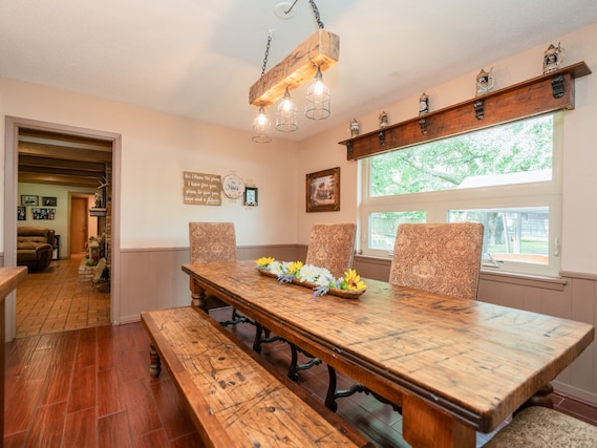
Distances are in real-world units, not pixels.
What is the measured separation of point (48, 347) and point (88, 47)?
245 cm

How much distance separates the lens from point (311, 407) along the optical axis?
0.99 meters

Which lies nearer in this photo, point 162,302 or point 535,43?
point 535,43

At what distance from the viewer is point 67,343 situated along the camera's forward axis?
8.10 ft

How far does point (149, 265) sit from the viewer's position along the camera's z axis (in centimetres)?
316

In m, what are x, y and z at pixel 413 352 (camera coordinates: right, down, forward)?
(0.31, 0.34, 0.79)

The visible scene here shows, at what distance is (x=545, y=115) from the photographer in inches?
82.5

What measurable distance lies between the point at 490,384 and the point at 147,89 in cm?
321

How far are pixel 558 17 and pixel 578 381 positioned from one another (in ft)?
7.52

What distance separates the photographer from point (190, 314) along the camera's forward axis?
6.69 ft

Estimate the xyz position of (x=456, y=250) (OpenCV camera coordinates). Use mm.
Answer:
(853, 143, 1603)

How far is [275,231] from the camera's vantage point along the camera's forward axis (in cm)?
419

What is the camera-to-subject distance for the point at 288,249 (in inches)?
170

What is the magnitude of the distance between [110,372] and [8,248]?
1.56m

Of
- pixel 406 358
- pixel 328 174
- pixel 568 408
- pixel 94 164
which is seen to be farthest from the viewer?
pixel 94 164

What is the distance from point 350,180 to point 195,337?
8.33 ft

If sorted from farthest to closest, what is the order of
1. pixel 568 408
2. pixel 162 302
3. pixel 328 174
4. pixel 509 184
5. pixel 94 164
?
1. pixel 94 164
2. pixel 328 174
3. pixel 162 302
4. pixel 509 184
5. pixel 568 408

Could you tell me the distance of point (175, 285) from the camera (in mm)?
3318

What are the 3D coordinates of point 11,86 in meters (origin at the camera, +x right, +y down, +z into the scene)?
(-2.59, -1.24, 2.46)

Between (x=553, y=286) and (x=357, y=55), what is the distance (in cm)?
213

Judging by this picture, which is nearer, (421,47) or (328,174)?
(421,47)

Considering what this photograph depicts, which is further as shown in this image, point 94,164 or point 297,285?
point 94,164

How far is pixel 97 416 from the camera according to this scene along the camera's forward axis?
1.56 metres
